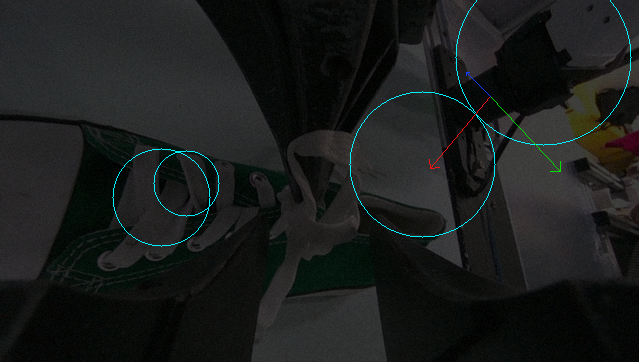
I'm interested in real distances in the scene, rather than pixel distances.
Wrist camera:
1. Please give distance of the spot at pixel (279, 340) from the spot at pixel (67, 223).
13.7 cm.
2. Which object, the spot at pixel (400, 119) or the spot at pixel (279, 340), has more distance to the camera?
The spot at pixel (400, 119).
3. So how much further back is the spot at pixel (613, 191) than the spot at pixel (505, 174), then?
33.0 cm.
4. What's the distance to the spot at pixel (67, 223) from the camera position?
12.4 cm.
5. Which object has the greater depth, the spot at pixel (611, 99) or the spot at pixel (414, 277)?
The spot at pixel (611, 99).
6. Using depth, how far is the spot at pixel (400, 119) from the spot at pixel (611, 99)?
441.7 cm.
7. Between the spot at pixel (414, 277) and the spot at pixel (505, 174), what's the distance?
47.3 cm.
